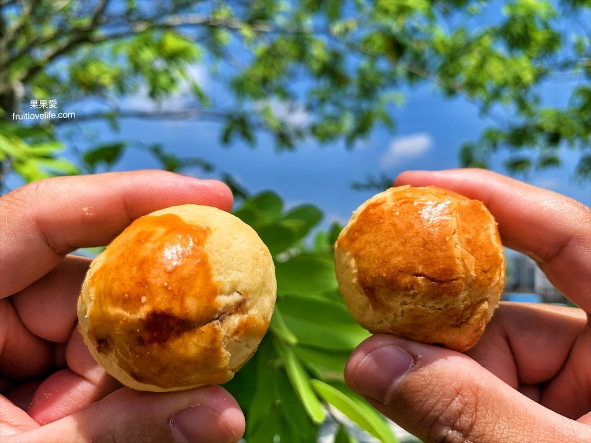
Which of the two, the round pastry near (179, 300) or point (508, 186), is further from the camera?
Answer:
point (508, 186)
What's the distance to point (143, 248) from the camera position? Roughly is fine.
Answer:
around 13 centimeters
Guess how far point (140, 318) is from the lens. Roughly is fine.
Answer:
around 13 centimeters
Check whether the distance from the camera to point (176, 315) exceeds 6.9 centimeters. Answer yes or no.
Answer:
yes
